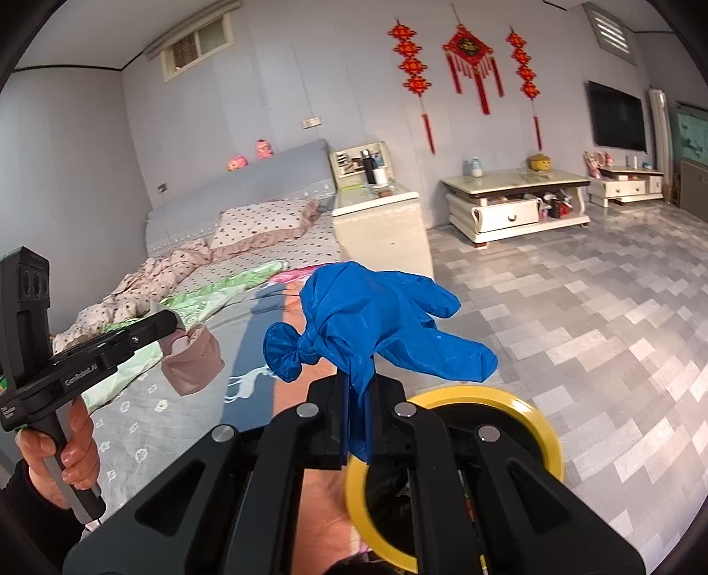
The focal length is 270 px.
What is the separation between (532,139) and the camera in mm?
2025

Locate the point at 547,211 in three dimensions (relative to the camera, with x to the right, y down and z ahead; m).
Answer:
(1.640, -0.654, 1.839)

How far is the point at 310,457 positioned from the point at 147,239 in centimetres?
299.9

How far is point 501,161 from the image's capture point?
216.8 cm

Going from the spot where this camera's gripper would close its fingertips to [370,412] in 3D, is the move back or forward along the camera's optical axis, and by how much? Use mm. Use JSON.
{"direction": "back", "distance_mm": 45}

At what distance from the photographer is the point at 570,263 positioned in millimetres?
1403

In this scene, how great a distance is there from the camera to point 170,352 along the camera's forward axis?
157 mm

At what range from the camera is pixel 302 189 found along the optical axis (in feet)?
6.443

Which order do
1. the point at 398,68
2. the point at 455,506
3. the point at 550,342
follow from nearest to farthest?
1. the point at 455,506
2. the point at 550,342
3. the point at 398,68

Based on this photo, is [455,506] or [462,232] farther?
[462,232]

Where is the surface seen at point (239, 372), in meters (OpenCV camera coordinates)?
(-0.266, 0.193, 0.560)

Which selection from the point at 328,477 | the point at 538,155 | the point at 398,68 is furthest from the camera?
the point at 538,155

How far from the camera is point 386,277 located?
143mm

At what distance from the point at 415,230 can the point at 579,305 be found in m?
0.990

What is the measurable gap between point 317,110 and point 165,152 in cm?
162.5

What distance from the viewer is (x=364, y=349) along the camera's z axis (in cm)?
10.8

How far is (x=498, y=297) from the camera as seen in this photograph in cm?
135.2

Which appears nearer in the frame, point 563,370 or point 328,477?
point 328,477

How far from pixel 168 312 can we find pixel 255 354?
0.461 meters

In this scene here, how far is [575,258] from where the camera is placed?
143.0cm

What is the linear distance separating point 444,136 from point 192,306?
2.342 metres

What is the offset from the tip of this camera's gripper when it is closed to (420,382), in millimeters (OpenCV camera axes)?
(258, 343, 894)

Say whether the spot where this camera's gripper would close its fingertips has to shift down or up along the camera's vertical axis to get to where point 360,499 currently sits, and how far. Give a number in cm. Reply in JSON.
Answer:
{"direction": "down", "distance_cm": 21.6}

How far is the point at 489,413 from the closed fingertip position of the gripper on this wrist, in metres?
0.308

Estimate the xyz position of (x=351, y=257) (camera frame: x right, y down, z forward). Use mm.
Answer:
(-22, -153, 1388)

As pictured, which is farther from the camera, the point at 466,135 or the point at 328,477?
the point at 466,135

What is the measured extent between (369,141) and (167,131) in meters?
2.063
